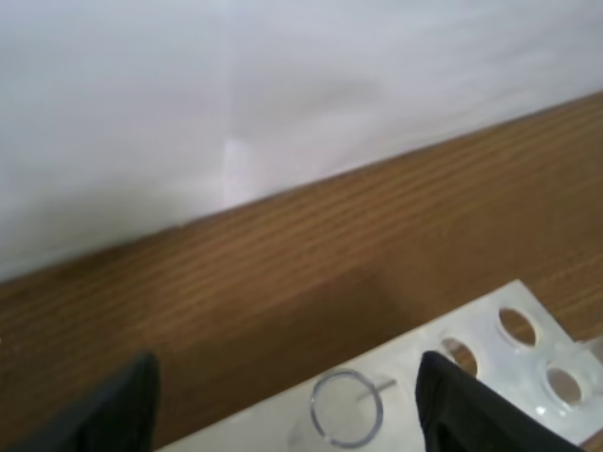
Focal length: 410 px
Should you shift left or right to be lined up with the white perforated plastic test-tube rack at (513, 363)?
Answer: right
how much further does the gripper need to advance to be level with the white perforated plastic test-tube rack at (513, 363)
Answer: about 42 millimetres
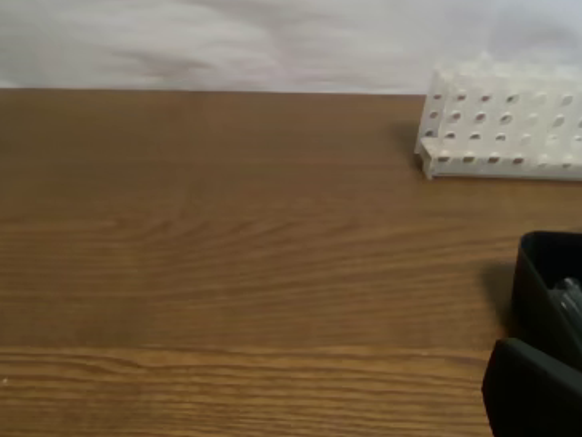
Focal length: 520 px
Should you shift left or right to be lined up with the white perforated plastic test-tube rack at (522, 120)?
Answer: right
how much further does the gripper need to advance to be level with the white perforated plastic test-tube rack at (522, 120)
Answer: about 363 millimetres
